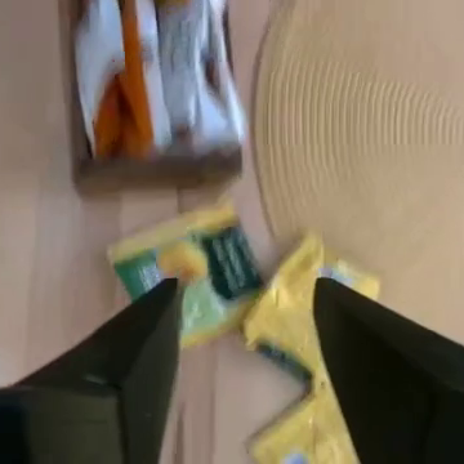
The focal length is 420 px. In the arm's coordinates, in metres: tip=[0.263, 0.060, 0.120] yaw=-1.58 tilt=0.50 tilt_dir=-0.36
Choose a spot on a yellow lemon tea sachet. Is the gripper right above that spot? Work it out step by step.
Yellow lemon tea sachet: pixel (193, 249)
Where the gripper would land: (191, 288)
Offset right in the image ≈ 0.001 m
Offset up in the image ≈ 0.021 m
Image right, in the arm's axes = (cos(yaw), sin(yaw)) = (cos(-1.58), sin(-1.58)) = (-0.009, -1.000)
Image up, in the arm's axes = (-sin(yaw), cos(yaw)) = (1.000, -0.009)
Move = offset right × image right + offset up × image up = 0.001 × (-0.009, -1.000) + 0.021 × (1.000, -0.009) = (0.021, -0.001) m
New position = tip + move = (0.263, 0.060) + (0.021, -0.001) = (0.284, 0.059) m
Distance to move = √(0.021² + (-0.001)²) = 0.021 m
Lined up (within 0.02 m)? 0.021 ≥ 0.02, so no
